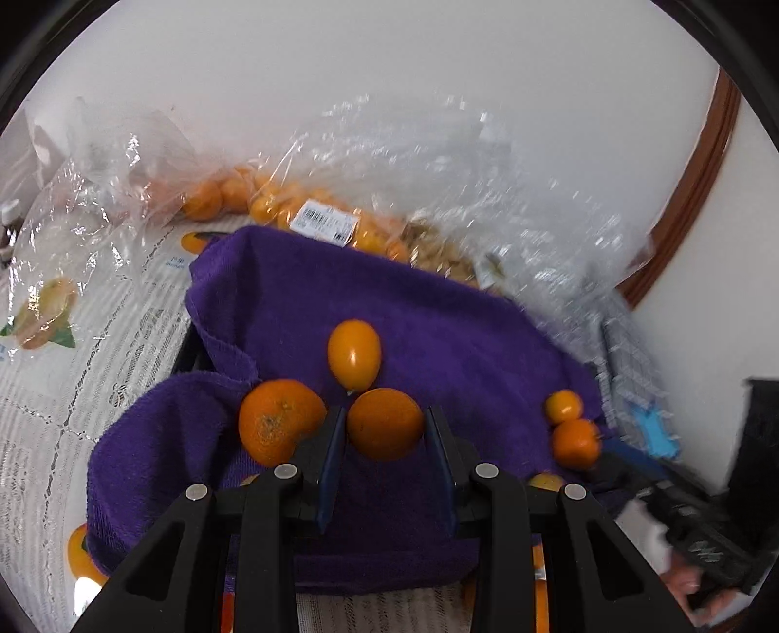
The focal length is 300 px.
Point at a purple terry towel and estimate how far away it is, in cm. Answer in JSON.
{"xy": [438, 331], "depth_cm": 24.9}
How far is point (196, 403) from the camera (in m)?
0.106
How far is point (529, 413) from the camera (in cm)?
22.1
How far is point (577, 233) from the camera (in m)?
0.259
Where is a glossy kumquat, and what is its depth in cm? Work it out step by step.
Location: (354, 355)
Edge pixels: (354, 319), (354, 393)
Span in the image = 393 - 319 = 74 px
Real span ~ 4.2 cm
Depth = focal length * real span / span in the image = 300 * 4.2 / 74 = 17.0 cm
